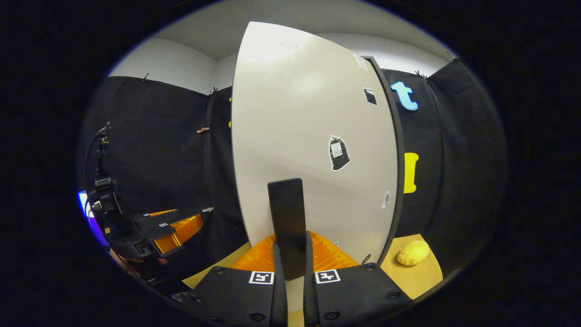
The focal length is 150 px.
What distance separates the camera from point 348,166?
0.571 feet

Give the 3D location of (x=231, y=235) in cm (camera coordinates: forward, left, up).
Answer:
(82.7, 40.5, -52.7)

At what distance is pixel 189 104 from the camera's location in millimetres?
767

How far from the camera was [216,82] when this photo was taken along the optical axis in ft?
2.824

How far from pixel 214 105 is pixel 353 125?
39.47 inches

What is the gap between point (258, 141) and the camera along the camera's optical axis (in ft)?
0.396

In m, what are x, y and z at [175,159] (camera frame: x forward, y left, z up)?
(0.739, 0.770, 0.059)

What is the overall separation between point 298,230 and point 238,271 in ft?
0.221

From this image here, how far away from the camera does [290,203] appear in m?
0.114

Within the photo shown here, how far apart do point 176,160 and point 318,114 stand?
0.989m

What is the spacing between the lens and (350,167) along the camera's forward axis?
17.5 centimetres

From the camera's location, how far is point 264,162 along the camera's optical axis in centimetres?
12.4

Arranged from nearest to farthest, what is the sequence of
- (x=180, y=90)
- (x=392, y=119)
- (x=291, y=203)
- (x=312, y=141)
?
(x=291, y=203) → (x=312, y=141) → (x=392, y=119) → (x=180, y=90)

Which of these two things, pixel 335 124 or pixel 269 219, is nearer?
pixel 269 219

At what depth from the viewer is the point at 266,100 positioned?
12.2 centimetres

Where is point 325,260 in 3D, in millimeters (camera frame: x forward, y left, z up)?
(80, -24, -73)

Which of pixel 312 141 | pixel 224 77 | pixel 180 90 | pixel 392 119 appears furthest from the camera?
pixel 224 77

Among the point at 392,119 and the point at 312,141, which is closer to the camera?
the point at 312,141

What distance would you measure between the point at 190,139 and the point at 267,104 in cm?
96.3

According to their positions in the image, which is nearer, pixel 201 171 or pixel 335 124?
pixel 335 124

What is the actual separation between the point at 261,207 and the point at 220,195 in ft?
2.720

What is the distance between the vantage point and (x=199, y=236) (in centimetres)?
81.3

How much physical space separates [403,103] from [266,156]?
1.210m
